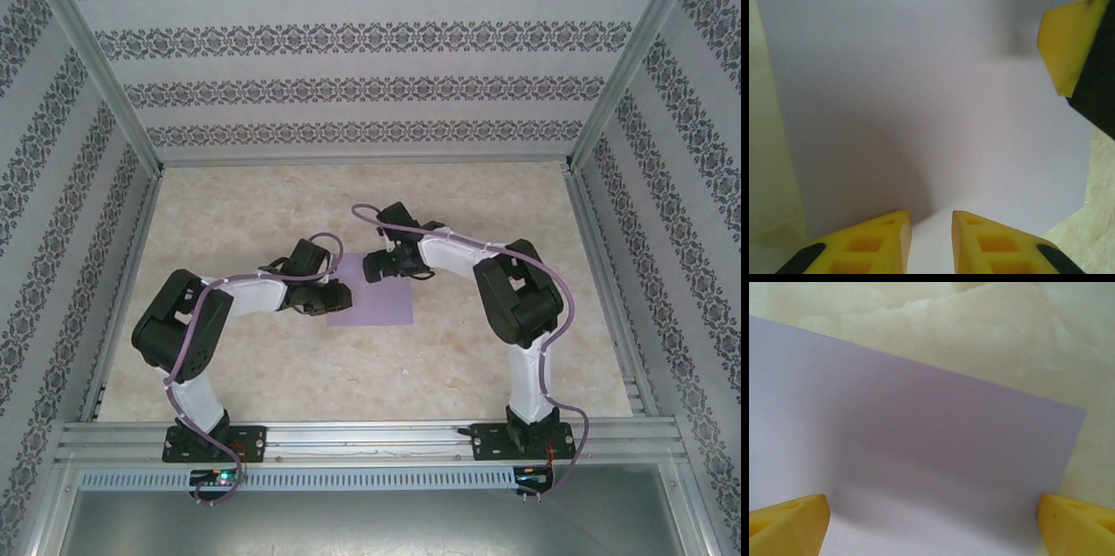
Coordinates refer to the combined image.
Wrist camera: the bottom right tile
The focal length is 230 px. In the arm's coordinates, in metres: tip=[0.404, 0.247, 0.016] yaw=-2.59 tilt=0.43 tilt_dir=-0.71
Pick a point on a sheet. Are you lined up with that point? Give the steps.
Sheet: pixel (920, 447)
Spot straight below the gripper: (935, 501)
Offset right in the image ≈ -0.006 m
Offset up in the image ≈ 0.024 m
Image right, in the arm's axes = (cos(yaw), sin(yaw)) = (cos(-2.59), sin(-2.59)) = (-0.852, -0.524)
Image up, in the arm's axes = (-sin(yaw), cos(yaw)) = (0.524, -0.852)
Move = offset right · image right + offset up · image up = -0.006 · (-0.852, -0.524) + 0.024 · (0.524, -0.852) = (0.018, -0.017) m
Goal = tip + move = (0.404, 0.247) + (0.018, -0.017) = (0.422, 0.230) m
Distance to move = √(0.018² + (-0.017)²) = 0.025 m
Lined up (within 0.02 m)? 0.025 ≥ 0.02, so no
